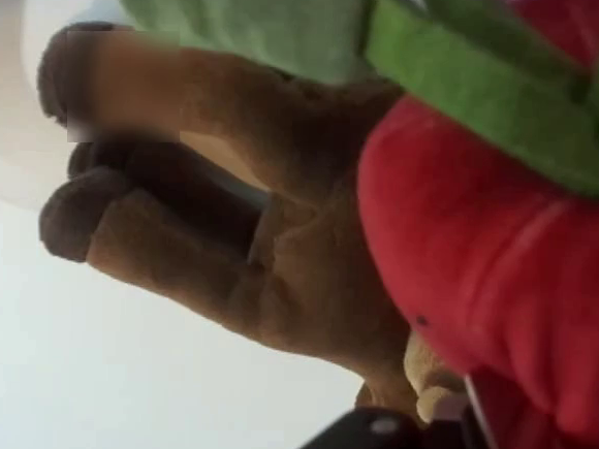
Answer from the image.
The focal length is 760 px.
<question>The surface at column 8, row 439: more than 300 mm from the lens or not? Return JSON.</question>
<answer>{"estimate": true}</answer>
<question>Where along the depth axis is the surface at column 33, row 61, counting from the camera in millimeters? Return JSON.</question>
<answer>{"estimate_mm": 279}</answer>
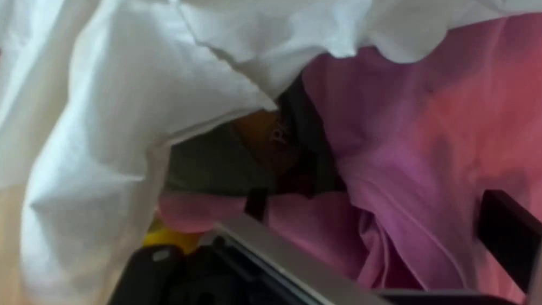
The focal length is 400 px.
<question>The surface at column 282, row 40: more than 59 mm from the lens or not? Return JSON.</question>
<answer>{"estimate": true}</answer>
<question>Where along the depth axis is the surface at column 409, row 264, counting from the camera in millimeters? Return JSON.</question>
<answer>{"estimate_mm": 142}</answer>
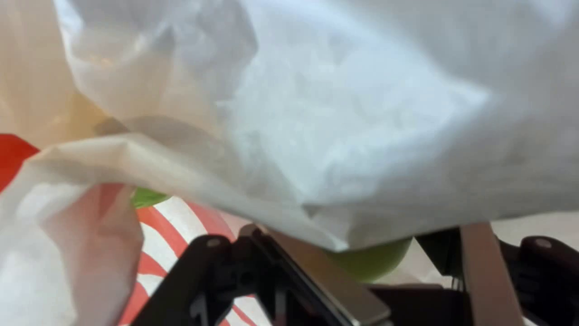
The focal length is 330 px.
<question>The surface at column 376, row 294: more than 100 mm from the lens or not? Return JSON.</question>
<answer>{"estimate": false}</answer>
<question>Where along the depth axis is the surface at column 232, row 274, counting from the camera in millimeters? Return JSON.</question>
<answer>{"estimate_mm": 109}</answer>
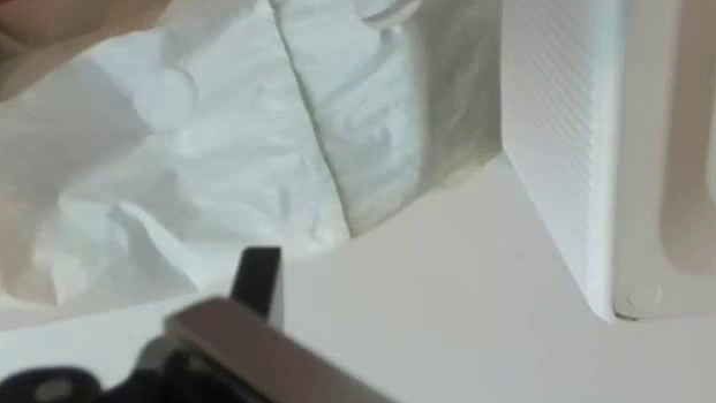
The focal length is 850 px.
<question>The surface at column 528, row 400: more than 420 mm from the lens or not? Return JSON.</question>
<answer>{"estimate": true}</answer>
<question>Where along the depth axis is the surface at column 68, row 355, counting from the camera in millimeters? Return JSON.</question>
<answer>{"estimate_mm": 620}</answer>
